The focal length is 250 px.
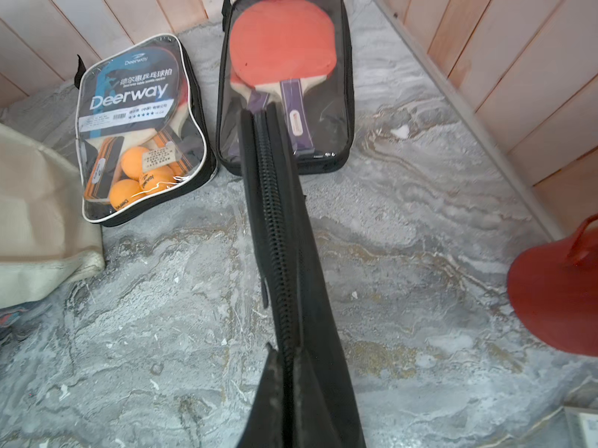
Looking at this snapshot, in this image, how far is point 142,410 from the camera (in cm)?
24.6

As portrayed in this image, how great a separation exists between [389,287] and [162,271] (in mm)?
257

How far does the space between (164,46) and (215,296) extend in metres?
0.365

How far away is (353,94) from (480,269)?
24.1 cm

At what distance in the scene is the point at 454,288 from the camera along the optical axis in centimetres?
25.6

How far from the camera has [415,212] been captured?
28.6 cm

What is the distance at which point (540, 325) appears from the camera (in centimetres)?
22.2

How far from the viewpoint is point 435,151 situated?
309 millimetres

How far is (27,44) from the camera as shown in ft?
1.239

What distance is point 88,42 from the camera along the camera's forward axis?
0.404 meters

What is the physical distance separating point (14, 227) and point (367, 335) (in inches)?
14.39

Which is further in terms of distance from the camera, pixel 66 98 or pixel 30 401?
pixel 66 98

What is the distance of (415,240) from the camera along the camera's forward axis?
27.6cm

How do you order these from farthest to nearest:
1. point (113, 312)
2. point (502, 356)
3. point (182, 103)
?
point (182, 103) → point (113, 312) → point (502, 356)

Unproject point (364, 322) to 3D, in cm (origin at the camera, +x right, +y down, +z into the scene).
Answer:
(6.5, 9.2, 25.5)

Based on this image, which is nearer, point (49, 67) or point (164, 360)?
point (164, 360)

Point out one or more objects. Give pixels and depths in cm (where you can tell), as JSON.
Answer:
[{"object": "red pencil cup", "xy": [586, 291], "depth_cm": 17.7}, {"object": "clear case", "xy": [284, 78]}, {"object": "Deerway pack", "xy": [139, 127], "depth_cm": 32.7}]

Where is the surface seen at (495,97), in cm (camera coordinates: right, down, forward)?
(25.1, -15.1, 32.5)
